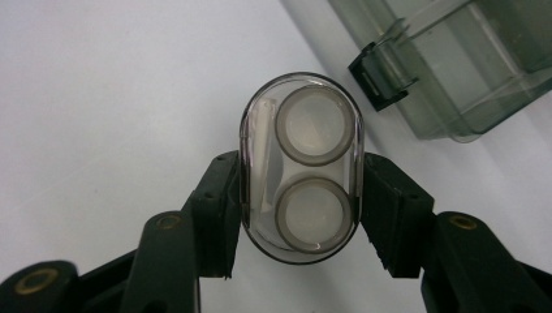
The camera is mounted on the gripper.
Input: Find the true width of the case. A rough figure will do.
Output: 35 millimetres.
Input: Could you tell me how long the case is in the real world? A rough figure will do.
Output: 56 millimetres.
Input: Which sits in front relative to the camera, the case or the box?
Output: The case.
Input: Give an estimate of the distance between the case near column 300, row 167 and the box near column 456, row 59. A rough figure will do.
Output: 117 millimetres.
